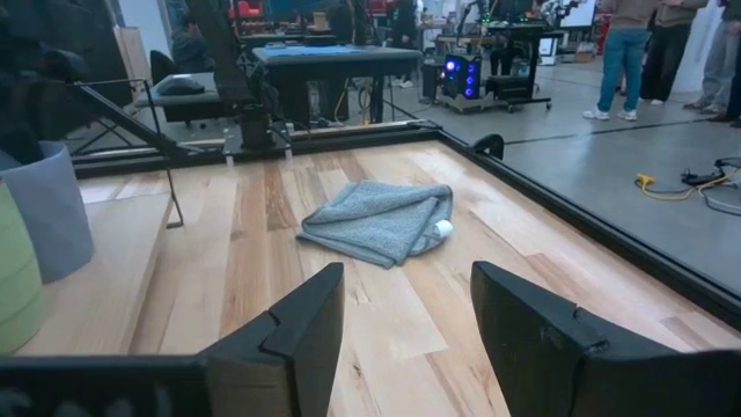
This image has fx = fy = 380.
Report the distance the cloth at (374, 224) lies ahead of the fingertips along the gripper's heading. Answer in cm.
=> 32.1
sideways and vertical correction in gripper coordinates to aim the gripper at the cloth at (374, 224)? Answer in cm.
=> 0.8 left, 11.8 down
